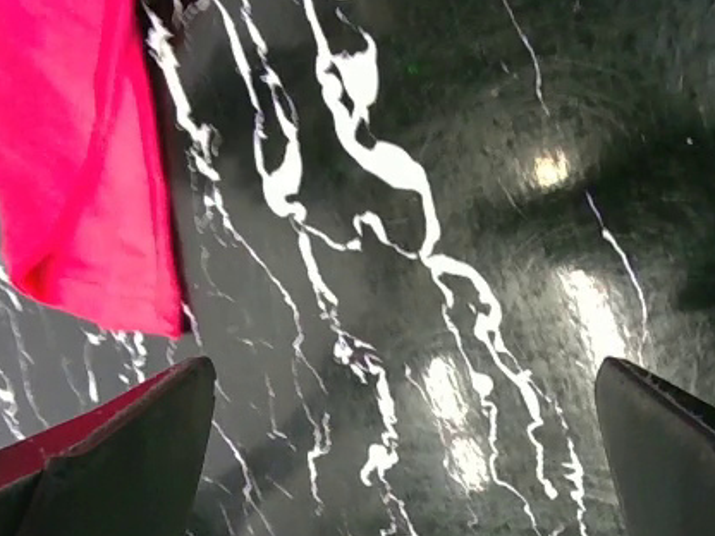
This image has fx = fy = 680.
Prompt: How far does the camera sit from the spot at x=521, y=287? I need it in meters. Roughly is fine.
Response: 0.18 meters

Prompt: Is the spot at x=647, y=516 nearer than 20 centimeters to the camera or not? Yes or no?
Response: yes

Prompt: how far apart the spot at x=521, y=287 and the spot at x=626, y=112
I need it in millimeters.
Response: 55 millimeters

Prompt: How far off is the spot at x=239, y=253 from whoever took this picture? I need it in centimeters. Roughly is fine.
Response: 25 centimeters

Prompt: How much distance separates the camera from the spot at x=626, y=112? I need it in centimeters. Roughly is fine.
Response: 15 centimeters

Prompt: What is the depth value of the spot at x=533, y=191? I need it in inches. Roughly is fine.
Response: 7 inches

